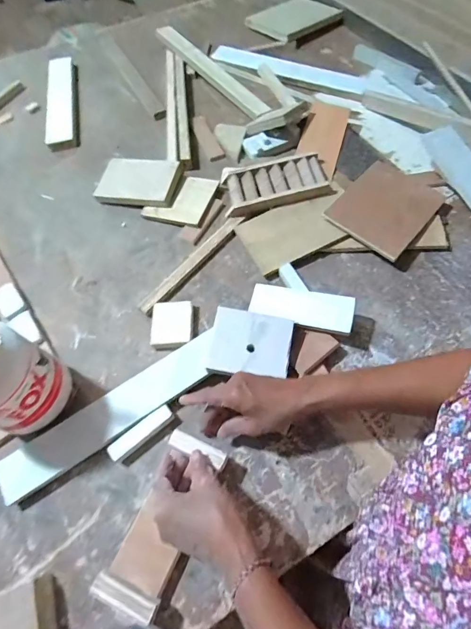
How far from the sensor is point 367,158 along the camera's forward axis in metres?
0.631

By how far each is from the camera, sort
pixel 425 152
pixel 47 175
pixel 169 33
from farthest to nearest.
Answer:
pixel 169 33
pixel 47 175
pixel 425 152

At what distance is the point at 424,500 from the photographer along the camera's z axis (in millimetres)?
287

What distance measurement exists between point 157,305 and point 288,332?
7.56 inches

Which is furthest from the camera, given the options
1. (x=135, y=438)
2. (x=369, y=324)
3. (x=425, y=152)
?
(x=425, y=152)

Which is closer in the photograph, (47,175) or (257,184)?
(257,184)

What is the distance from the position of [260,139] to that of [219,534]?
628 mm

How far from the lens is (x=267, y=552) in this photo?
414 mm

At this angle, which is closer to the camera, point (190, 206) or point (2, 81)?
point (190, 206)

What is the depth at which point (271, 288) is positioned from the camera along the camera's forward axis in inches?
20.58

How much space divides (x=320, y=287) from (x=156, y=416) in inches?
11.16

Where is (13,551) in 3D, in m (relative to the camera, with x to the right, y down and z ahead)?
(-0.238, 0.252, 0.443)

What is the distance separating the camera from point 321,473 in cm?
44.1

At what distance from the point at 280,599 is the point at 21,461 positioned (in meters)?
0.321

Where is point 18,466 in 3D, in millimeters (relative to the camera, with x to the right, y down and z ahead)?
(-246, 168, 456)

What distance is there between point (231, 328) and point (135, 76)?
0.764 metres

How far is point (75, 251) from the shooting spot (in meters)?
0.618

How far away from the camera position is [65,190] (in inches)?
27.40

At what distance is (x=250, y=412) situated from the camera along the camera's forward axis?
1.341 feet

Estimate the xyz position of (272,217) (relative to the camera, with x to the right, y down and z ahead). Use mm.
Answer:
(62, -162, 591)

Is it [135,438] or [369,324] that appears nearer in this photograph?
[135,438]

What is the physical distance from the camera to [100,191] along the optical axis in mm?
651

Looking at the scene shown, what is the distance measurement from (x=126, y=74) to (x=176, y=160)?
423 mm
